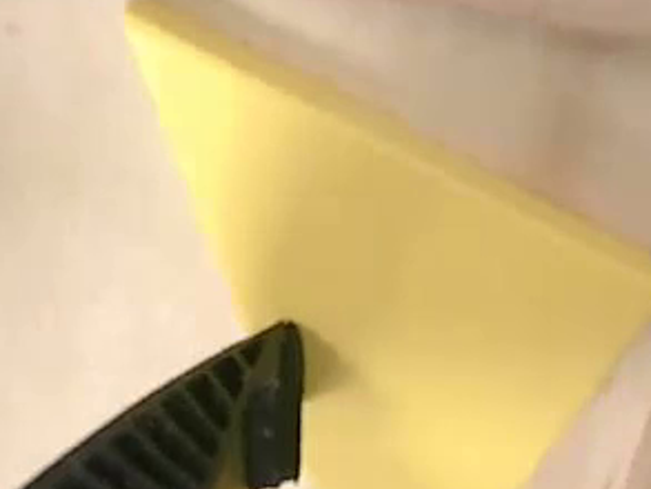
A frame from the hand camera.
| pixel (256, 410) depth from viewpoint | 110 millimeters |
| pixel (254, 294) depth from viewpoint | 128 millimeters |
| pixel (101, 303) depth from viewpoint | 131 millimeters |
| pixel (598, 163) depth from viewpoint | 118 millimeters |
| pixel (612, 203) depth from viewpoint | 120 millimeters |
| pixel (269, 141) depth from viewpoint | 116 millimeters |
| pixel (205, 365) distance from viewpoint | 113 millimeters |
